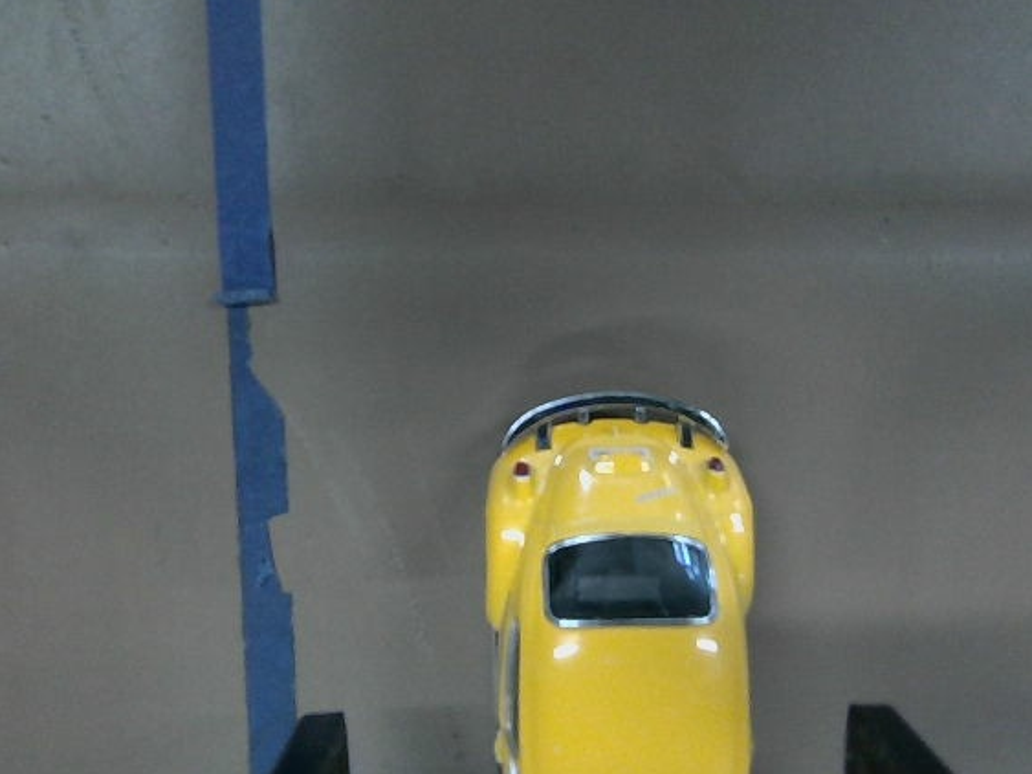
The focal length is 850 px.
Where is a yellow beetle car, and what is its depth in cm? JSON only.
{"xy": [620, 507], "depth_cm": 14.1}
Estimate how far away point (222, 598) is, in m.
0.172
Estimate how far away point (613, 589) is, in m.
0.135
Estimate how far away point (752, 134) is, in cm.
16.1
